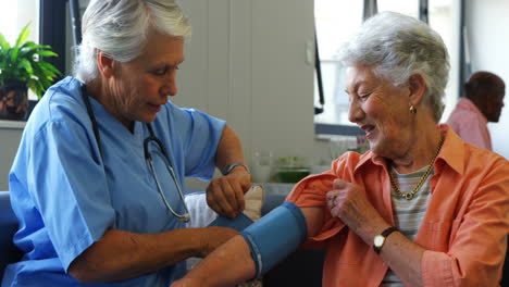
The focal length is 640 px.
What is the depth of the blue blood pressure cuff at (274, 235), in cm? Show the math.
Edges: (251, 254), (303, 214)
Physical size ≈ 16.1 cm
Size in the image = √((303 − 251)² + (254 − 214)²) = 66 px
Distance from the camera = focal length × physical size ÷ size in the image = 640 × 16.1 ÷ 66 = 156.1 cm
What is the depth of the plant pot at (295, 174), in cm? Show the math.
Edges: (276, 174), (309, 174)
Physical size ≈ 20.9 cm
Size in the image = 309 − 276 = 33 px
Distance from the camera = focal length × physical size ÷ size in the image = 640 × 20.9 ÷ 33 = 405.3 cm
